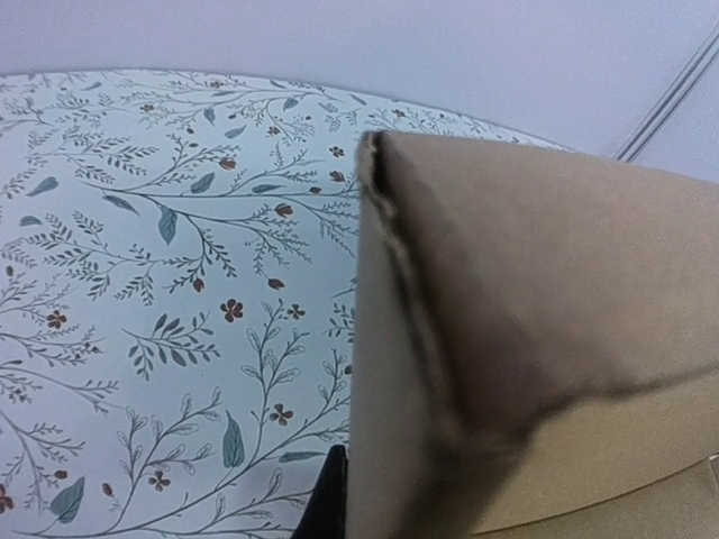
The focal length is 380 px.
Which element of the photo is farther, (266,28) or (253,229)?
(266,28)

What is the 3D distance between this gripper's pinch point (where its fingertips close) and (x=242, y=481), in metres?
0.14

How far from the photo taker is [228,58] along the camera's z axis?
0.41 meters

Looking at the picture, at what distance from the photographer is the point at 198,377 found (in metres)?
0.22

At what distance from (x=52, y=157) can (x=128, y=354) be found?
8.58 inches

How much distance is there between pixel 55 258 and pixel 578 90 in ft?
2.42

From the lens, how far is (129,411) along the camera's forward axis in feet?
0.63

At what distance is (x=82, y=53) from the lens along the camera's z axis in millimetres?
338

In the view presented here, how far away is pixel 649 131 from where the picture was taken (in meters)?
0.60

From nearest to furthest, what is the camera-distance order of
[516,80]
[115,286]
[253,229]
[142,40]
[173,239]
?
[115,286] < [173,239] < [253,229] < [142,40] < [516,80]

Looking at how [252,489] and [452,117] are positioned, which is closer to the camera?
[252,489]

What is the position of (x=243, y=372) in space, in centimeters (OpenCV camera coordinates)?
(-7.3, 7.0, 23.3)

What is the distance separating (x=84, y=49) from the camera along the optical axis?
1.102 ft

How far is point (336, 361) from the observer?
259 mm

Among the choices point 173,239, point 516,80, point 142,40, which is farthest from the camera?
point 516,80

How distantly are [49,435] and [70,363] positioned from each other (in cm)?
4.9

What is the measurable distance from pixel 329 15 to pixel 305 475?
1.525 feet

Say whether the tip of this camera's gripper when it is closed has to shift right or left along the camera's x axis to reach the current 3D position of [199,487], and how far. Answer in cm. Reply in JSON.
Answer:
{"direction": "left", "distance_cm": 9.1}

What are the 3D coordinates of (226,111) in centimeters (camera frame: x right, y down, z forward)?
(-14.1, -16.5, 37.7)

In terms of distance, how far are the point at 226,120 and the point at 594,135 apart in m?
0.67

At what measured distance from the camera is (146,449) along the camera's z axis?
18.4cm

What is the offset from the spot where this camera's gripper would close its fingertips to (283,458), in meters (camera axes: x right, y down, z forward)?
(-0.044, 0.065, 0.117)

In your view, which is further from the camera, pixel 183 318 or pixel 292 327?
pixel 292 327

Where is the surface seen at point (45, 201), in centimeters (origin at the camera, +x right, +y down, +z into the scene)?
(-26.2, -5.3, 24.7)

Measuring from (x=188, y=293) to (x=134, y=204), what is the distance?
9.8 centimetres

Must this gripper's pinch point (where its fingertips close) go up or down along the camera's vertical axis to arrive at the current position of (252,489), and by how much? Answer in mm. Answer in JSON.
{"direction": "down", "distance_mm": 79}

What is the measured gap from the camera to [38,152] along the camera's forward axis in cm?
26.9
